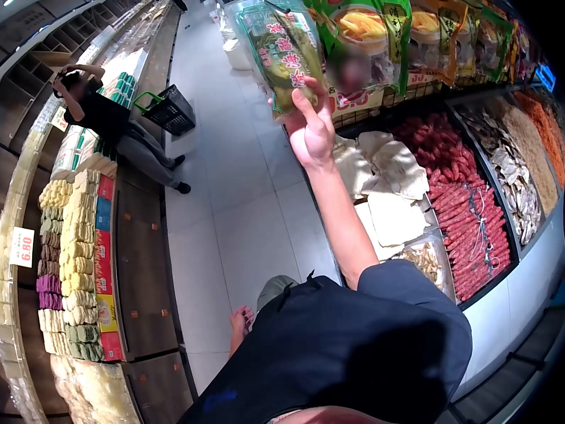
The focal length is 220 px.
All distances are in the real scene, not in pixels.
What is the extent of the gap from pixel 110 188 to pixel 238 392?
6.284ft

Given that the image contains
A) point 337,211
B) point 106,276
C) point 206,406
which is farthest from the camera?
point 106,276

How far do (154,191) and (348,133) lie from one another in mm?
1929

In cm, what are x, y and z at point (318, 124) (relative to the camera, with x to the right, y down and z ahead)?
(5.7, -12.8, 30.1)

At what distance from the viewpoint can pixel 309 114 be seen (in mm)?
297

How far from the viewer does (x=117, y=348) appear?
0.96 metres

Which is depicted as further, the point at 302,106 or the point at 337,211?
the point at 337,211

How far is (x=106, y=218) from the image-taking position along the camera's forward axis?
1.29 metres

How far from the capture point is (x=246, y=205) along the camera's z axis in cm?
183.7

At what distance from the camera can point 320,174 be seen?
0.35 meters

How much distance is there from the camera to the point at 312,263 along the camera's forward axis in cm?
159.7

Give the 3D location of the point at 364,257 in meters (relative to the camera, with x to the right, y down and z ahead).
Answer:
(0.164, 0.088, 0.399)

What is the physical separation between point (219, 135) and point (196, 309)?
5.841ft

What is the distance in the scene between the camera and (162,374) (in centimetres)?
123.7

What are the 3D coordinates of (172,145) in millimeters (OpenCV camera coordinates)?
(-1369, -865, 2418)

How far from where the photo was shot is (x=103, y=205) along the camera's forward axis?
126.7 centimetres

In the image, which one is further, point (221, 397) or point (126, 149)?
point (126, 149)

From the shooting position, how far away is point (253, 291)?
1615mm

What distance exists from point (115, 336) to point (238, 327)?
1.18 m

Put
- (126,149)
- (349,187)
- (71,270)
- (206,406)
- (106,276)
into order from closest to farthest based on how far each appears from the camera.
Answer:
(206,406) < (349,187) < (71,270) < (106,276) < (126,149)

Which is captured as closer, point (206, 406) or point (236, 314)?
point (206, 406)

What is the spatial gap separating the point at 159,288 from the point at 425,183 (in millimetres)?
2014

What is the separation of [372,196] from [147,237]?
69.43 inches
